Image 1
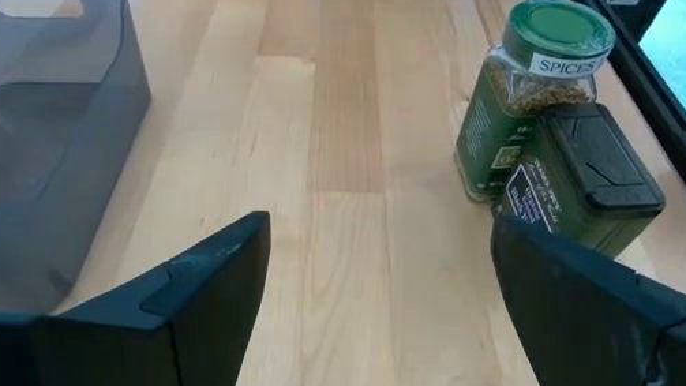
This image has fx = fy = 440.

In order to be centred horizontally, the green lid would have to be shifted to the left.
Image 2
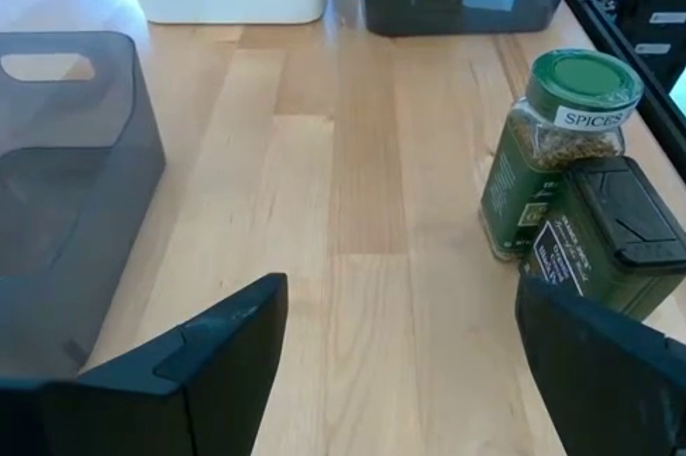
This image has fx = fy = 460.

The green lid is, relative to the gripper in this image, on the right.
